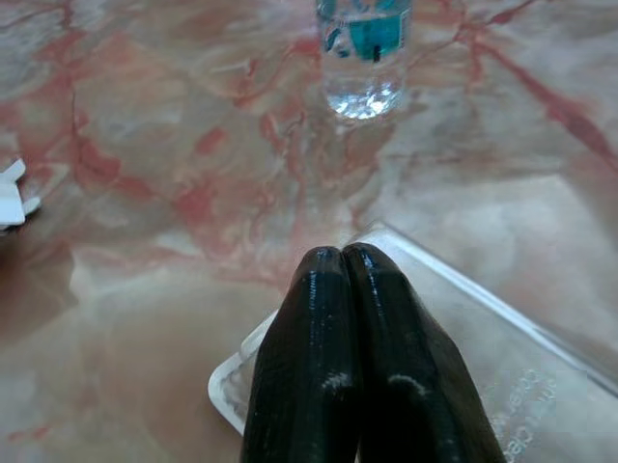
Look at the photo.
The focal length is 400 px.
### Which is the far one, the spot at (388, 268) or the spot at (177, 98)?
The spot at (177, 98).

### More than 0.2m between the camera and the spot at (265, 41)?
Yes.

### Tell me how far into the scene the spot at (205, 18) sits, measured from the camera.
0.376m.

